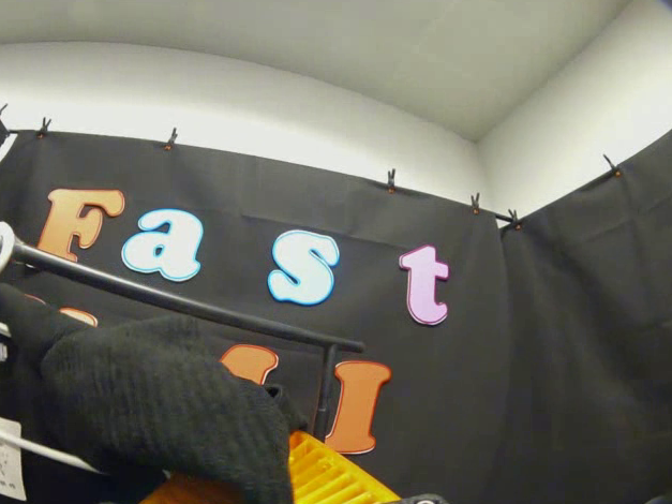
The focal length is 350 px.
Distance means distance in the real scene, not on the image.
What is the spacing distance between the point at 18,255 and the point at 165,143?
101.8 cm

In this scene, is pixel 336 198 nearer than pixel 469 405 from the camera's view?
No

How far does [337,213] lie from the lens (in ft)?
3.477

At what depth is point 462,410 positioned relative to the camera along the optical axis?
0.842 m

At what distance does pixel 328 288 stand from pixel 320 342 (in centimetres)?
52.1

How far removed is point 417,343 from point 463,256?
0.381 meters

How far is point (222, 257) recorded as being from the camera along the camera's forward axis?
896mm

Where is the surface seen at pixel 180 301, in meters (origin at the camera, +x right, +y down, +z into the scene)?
(-0.142, 0.053, 0.291)

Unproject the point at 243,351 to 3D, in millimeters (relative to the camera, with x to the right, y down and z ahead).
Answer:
(-215, 273, 773)

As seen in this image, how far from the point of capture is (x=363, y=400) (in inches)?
30.99

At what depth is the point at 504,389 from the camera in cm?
90.5

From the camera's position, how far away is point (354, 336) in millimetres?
860

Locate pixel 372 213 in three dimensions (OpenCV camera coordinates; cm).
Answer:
(12.0, -13.7, 109.4)

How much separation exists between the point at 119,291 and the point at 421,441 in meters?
0.861

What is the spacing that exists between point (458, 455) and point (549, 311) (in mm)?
559

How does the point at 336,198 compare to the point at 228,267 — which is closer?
the point at 228,267

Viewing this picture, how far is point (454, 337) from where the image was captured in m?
0.941

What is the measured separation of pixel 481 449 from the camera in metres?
0.799

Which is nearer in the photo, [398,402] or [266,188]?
[398,402]

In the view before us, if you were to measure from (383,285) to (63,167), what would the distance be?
1.156 meters

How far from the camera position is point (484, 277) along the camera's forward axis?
3.527ft
